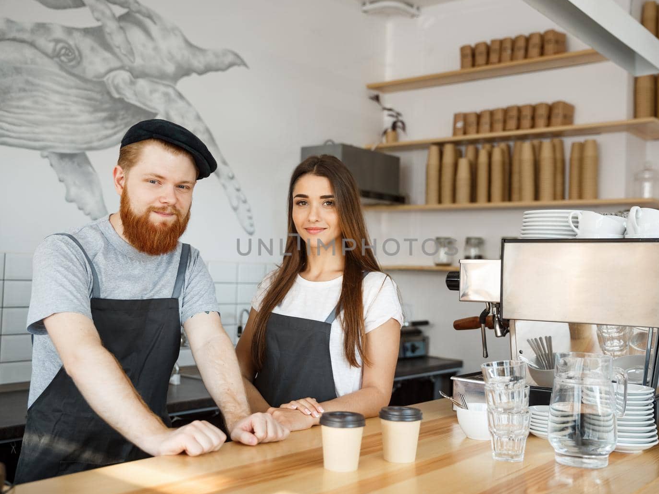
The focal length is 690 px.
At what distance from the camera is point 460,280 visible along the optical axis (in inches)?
69.8

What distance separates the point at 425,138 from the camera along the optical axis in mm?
4854

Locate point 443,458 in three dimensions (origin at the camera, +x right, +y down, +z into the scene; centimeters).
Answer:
(23, 42, 139)

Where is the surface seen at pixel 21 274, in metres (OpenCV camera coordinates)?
(-1.31, 0.12, 2.97)

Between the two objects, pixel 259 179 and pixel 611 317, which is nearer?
pixel 611 317

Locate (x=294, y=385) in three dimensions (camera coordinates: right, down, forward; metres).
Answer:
(-0.11, 0.42, 2.11)

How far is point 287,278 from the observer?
7.36ft

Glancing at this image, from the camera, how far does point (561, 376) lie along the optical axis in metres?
1.38

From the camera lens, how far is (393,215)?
5.01 metres

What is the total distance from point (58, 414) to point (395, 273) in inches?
135

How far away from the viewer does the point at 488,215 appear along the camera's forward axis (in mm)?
4550

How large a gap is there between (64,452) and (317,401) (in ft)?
2.25

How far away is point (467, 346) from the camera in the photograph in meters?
4.56

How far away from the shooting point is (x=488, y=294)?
1.70 metres

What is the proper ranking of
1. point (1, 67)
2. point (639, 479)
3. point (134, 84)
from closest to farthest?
point (639, 479) → point (1, 67) → point (134, 84)

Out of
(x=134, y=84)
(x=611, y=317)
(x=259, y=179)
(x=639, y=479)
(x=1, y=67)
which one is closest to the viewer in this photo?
(x=639, y=479)

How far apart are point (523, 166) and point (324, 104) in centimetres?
134

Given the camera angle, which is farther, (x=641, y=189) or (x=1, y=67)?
(x=641, y=189)

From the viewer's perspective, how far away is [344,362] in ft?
6.76

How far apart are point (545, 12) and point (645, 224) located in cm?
66

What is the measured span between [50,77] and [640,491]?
2.81m

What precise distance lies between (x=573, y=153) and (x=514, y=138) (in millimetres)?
454

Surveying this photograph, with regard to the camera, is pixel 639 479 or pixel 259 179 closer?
pixel 639 479
